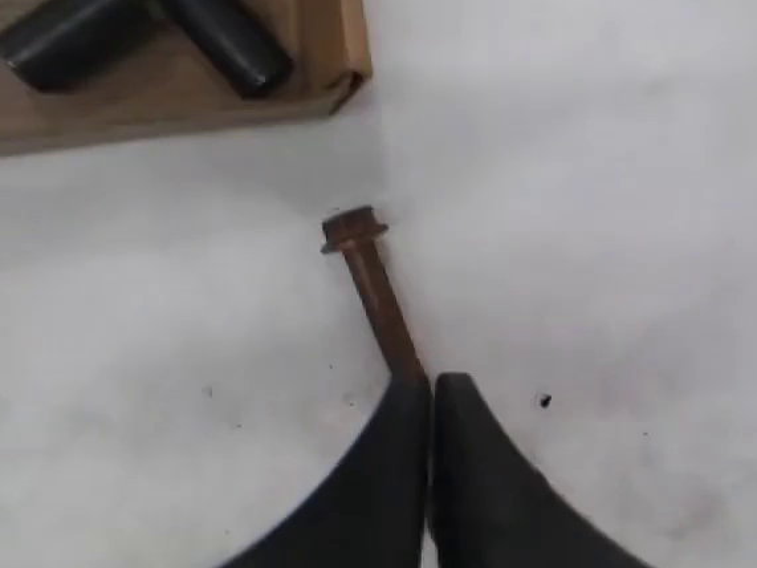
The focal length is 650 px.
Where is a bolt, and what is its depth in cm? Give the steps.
Pixel: (351, 232)
Endpoints: (348, 211), (386, 362)
Size in the image = sqrt((386 - 348)**2 + (362 - 211)**2) = 156 px
True size ~ 4.6 cm
Distance from the camera = focal length * true size / size in the image = 650 * 4.6 / 156 = 19.2 cm
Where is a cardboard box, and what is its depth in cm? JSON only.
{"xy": [161, 90], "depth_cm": 18.6}
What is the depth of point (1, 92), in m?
0.175
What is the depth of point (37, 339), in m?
0.175
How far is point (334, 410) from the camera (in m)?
0.194
